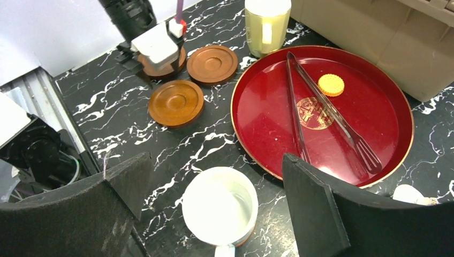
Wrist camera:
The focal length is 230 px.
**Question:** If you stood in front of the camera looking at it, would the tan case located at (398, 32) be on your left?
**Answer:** Yes.

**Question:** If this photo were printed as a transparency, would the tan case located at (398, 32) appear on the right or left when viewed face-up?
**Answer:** Right.

